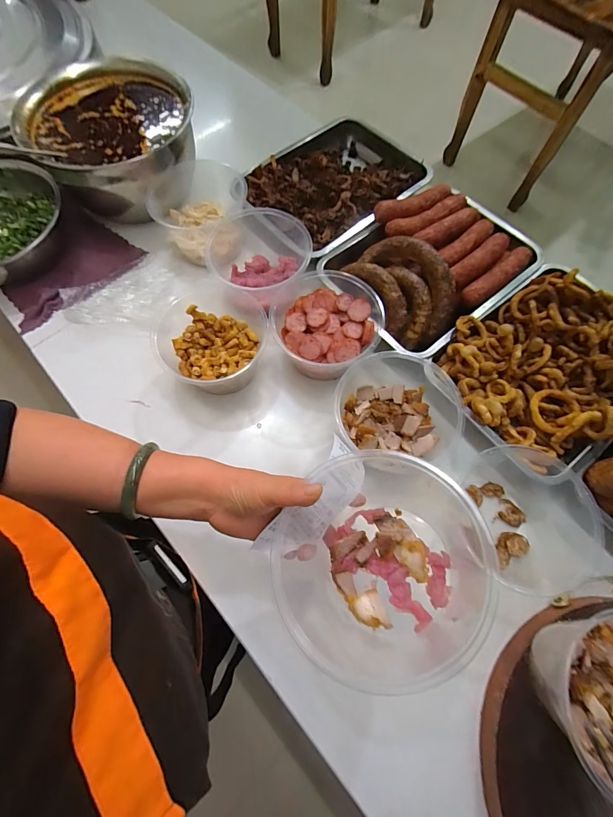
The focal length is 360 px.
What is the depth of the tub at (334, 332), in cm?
58.3
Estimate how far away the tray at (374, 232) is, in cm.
63.3
